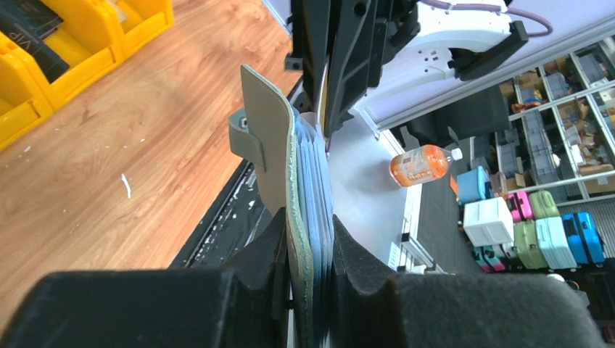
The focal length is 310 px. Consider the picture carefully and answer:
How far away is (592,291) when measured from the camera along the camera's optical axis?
3503mm

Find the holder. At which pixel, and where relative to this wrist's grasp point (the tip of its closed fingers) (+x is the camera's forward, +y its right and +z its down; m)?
(269,144), offset (0.008, -0.021, -0.035)

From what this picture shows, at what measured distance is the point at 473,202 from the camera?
397.6 cm

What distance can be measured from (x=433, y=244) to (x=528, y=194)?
6.478ft

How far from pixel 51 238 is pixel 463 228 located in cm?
411.9

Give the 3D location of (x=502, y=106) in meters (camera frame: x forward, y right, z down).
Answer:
(2.504, 1.532, -0.567)

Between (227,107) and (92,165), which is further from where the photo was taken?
(227,107)

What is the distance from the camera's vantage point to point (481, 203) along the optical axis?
387.1cm

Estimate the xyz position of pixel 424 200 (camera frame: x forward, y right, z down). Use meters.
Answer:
(3.358, 1.198, 0.249)

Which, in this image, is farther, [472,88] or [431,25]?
[472,88]

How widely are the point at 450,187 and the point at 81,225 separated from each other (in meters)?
4.28

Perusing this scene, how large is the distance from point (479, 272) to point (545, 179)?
5.016 feet

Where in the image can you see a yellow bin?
(72, 65)

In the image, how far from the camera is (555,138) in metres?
4.42

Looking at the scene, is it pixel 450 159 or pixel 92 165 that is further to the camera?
pixel 450 159

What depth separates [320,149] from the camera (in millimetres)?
120

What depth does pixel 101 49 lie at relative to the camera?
1.340 feet

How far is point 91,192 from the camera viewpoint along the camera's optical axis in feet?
1.25

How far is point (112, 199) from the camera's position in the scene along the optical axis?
0.39 m
